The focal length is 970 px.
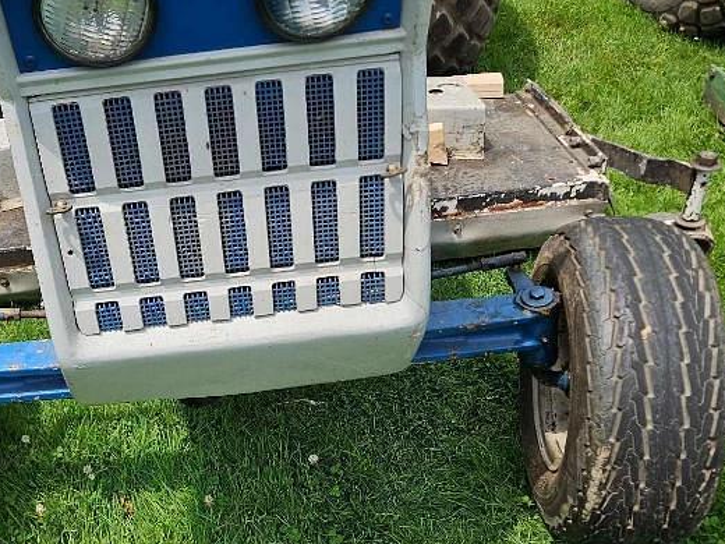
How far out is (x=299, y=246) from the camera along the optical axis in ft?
6.92

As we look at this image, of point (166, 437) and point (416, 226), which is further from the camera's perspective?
point (166, 437)

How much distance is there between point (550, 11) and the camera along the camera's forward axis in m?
5.36

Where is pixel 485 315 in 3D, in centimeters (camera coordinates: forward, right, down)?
(246, 30, 11)

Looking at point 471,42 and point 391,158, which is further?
point 471,42

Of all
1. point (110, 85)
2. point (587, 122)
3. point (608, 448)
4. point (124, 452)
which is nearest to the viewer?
point (110, 85)

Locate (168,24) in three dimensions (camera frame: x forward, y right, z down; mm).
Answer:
(1820, -368, -466)

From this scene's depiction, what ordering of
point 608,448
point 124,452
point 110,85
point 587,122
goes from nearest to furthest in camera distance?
point 110,85
point 608,448
point 124,452
point 587,122

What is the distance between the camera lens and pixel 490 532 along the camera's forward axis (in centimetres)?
281

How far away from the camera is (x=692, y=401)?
2309 millimetres

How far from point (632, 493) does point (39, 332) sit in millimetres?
2090

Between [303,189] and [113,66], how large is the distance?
0.47 meters

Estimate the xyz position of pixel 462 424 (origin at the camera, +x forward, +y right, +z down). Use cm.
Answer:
(311, 31, 48)

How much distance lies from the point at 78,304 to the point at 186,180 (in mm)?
378

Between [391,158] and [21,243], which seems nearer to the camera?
[391,158]

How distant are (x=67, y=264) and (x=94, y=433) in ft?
3.91

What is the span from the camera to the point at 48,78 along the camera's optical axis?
181cm

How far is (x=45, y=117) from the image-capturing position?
1.86m

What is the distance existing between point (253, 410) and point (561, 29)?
298 centimetres

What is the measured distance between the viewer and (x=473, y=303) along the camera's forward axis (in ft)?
8.21

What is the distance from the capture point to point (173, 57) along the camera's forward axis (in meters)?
1.84

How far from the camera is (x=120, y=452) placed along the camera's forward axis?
9.85ft

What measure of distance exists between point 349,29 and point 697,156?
149cm
